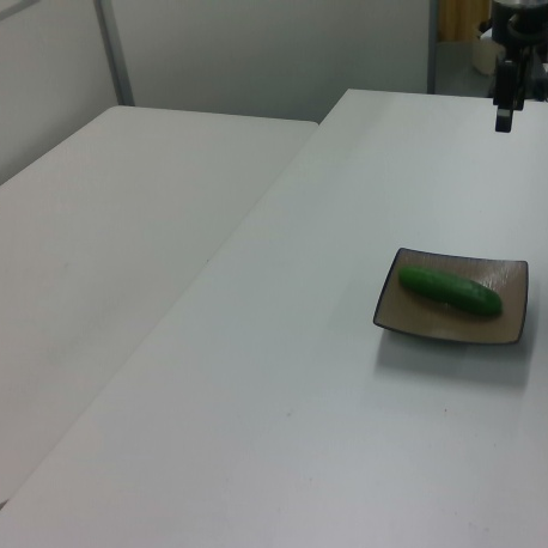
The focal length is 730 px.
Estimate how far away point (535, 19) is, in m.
0.961
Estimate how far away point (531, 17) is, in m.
0.959
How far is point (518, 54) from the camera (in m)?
0.987
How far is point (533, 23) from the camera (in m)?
0.964
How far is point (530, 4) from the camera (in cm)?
95.5
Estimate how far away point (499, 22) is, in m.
0.984
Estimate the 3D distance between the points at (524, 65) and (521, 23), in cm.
6.2
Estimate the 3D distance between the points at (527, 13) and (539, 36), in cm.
3.8
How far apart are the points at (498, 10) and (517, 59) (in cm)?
7.0
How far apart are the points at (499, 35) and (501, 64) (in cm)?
4.8
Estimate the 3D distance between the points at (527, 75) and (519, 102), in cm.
4.6
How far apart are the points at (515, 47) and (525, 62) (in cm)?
3.4
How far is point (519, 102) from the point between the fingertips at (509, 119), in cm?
4.6
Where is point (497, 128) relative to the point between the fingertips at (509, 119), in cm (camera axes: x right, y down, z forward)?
-2.7, 2.2, -3.5
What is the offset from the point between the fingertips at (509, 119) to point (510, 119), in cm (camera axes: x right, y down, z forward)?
-1.2, 1.2, -5.1
